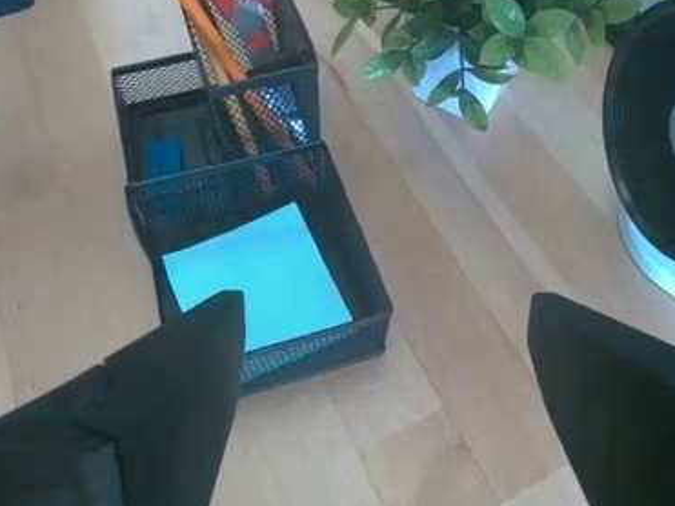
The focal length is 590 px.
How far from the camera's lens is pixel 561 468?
0.27 m

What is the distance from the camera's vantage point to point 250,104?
29.1cm

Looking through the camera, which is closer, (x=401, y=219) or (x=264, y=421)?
(x=264, y=421)

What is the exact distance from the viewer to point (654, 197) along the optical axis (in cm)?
27.1

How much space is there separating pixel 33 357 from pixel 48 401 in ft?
0.87

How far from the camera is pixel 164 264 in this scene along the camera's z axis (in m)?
0.31

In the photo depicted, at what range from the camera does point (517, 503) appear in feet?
0.87

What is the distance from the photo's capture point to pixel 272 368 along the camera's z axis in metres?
0.27

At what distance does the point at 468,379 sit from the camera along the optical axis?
0.961 ft

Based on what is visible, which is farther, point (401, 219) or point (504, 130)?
point (504, 130)

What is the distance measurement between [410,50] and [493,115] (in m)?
0.10

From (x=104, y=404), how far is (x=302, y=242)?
0.25 metres

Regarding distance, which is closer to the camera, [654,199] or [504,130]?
[654,199]

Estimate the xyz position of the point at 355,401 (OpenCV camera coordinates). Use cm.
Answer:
(0.9, 7.1, 28.7)

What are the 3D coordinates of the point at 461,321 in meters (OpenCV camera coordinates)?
(0.064, 0.035, 0.308)

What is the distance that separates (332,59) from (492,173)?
141 millimetres

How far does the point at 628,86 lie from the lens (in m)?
0.27

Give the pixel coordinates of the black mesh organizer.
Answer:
(228, 190)
